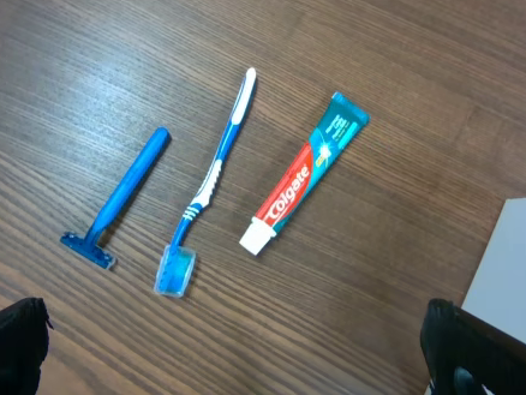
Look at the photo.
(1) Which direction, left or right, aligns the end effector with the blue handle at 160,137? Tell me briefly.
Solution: Left for the blue handle at 160,137.
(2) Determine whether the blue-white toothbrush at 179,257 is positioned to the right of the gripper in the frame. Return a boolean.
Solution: False
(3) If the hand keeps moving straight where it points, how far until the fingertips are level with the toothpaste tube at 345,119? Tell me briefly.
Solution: The toothpaste tube: 229 mm.
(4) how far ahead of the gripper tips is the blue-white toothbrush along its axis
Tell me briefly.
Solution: Roughly 162 mm ahead of the tips.
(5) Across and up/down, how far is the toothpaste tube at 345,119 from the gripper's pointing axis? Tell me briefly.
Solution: You'd move 86 mm right and 21 mm down.
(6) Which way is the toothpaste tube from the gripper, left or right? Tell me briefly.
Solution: Going by the photo, right.
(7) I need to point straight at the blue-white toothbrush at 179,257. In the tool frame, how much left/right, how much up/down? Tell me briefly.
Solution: Move 42 mm left and 106 mm down.
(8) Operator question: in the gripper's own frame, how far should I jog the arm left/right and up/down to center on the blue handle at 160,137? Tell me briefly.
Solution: Shift 58 mm left and 29 mm down.
